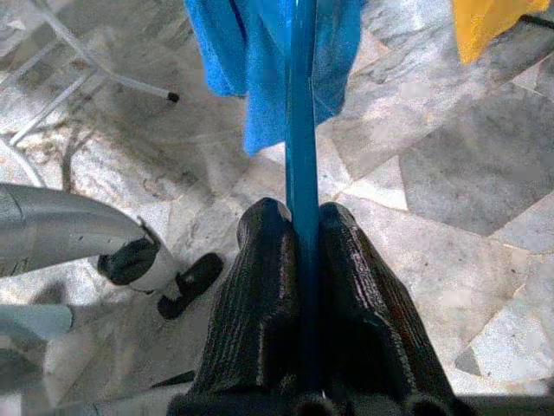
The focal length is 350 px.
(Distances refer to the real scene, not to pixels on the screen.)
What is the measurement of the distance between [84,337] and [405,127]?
3.189 ft

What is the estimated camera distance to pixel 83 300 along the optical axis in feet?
2.88

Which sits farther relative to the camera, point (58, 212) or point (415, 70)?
point (415, 70)

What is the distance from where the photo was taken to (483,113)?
93.8cm

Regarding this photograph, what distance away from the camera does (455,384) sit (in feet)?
2.29

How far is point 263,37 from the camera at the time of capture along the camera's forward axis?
144mm

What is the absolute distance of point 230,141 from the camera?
0.99 m

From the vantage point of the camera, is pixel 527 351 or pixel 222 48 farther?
pixel 527 351

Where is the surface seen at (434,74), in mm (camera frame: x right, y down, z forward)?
(459, -369, 1008)

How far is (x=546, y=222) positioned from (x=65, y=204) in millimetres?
954

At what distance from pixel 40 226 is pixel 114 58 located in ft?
3.41

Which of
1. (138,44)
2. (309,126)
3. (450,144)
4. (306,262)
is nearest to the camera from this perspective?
(306,262)

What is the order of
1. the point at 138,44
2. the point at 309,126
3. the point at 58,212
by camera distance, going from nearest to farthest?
1. the point at 309,126
2. the point at 58,212
3. the point at 138,44

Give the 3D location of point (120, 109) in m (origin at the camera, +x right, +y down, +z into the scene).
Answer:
(-0.493, -0.296, 1.109)

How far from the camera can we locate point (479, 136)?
91.0 cm

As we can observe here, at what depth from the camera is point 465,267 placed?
78.6cm

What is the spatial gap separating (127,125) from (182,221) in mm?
395

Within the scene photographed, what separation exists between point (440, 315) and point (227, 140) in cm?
69.0

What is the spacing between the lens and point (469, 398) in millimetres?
60

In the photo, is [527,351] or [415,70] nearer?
[527,351]

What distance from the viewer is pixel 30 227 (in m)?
0.37

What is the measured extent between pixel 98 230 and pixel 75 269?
56.8 cm

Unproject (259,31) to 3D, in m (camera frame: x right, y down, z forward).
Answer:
(-0.007, -0.071, 0.145)
